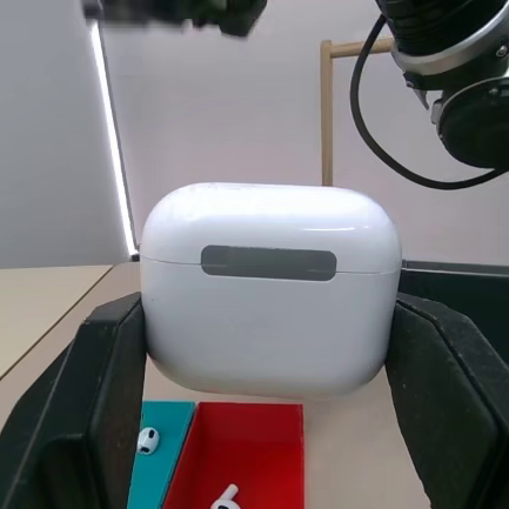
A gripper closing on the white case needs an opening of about 0.05m.
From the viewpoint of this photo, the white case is 0.09m away.
